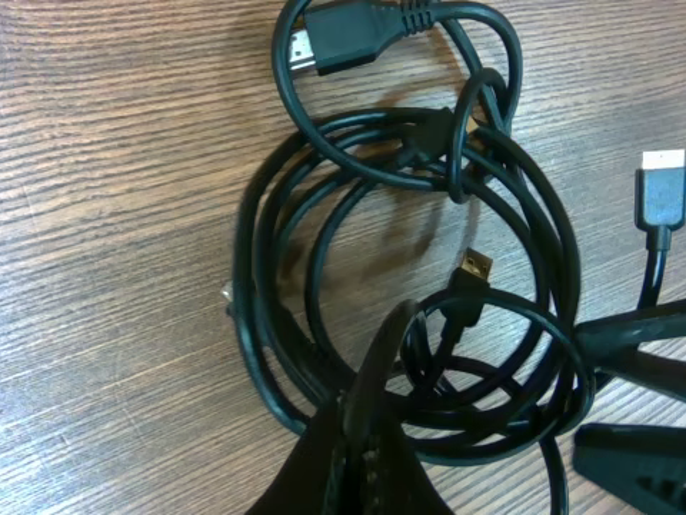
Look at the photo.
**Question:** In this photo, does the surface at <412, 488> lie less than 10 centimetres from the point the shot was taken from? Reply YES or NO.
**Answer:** YES

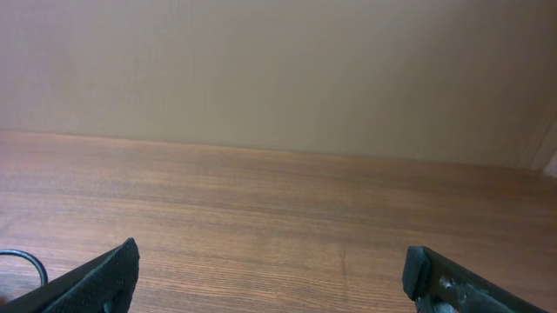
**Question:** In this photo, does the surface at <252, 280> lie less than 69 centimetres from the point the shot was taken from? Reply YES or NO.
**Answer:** YES

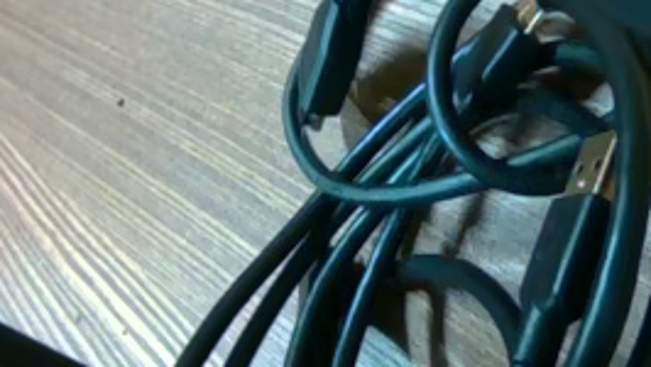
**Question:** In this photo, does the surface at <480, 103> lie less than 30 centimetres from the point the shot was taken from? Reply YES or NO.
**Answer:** YES

